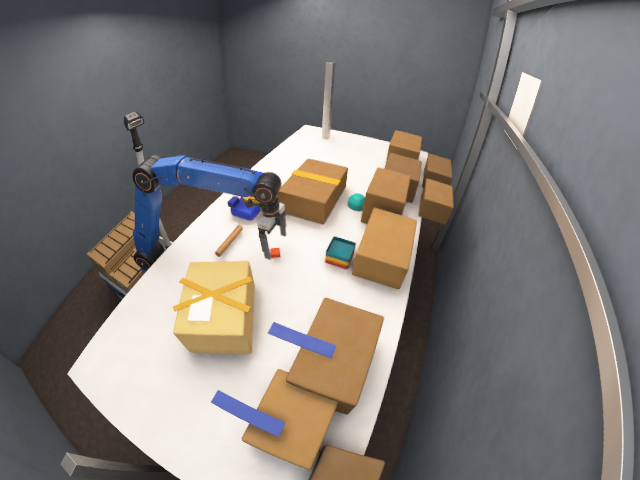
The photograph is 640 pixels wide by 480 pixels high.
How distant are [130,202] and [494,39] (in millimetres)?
3468

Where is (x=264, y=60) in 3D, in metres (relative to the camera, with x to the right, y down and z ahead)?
(-0.612, -1.981, 2.505)

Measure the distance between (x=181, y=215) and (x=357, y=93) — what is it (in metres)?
2.133

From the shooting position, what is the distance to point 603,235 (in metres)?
0.362

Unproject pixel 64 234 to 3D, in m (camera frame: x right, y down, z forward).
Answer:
(-2.091, -0.045, 1.526)

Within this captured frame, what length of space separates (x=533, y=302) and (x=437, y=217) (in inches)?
29.61

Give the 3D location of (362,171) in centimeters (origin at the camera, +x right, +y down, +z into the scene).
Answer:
(26.3, -42.4, 163.4)

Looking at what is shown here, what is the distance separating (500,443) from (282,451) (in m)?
0.568

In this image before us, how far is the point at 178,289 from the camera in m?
0.957

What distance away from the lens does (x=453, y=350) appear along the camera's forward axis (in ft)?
3.682

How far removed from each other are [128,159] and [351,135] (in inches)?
79.41

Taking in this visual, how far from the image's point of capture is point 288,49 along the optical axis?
2.344 m

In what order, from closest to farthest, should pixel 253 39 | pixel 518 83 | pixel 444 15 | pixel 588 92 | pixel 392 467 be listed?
pixel 588 92 < pixel 518 83 < pixel 392 467 < pixel 444 15 < pixel 253 39

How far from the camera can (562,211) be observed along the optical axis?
1.593 feet

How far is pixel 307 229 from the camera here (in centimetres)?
123.3

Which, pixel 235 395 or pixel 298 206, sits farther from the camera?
pixel 298 206

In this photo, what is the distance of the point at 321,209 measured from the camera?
1.195 m

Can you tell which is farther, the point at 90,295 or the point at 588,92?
the point at 90,295

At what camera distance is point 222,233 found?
3.903 ft

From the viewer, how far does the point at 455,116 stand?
87.53 inches

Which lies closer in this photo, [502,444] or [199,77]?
[502,444]

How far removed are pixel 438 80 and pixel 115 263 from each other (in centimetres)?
302.1

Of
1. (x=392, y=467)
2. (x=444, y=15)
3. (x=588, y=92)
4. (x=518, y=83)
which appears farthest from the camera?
(x=444, y=15)
